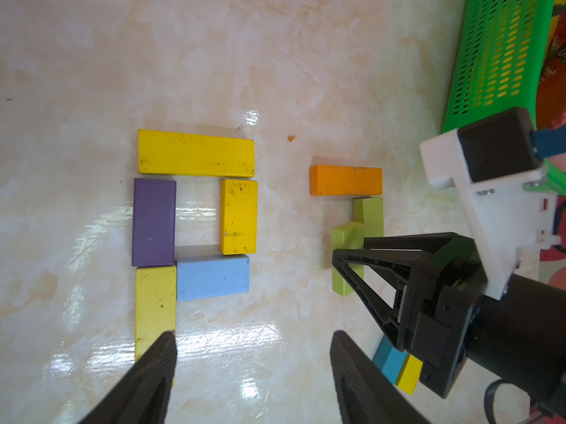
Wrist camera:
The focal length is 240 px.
Operator: Along the gripper's pointing direction, how far is the fingertip plane from the long yellow block at (195, 152)?
Robot: 0.121 meters in the pointing direction.
Operator: Along the approach axis only, how far from the fingertips to the yellow stem block at (156, 301)?
Robot: 0.067 meters.
Operator: Where is the short yellow block at (237, 216) left-right relative to the gripper fingers, and how far?
Robot: Approximately 0.016 meters to the left.
Operator: How far must I push the gripper forward so the fingertips line up with the purple block at (154, 221)?
Robot: Roughly 0.090 meters ahead of the tips.
Operator: In this image, how far are the gripper's fingertips from the light blue block at (213, 276)?
Robot: 0.104 meters, roughly.
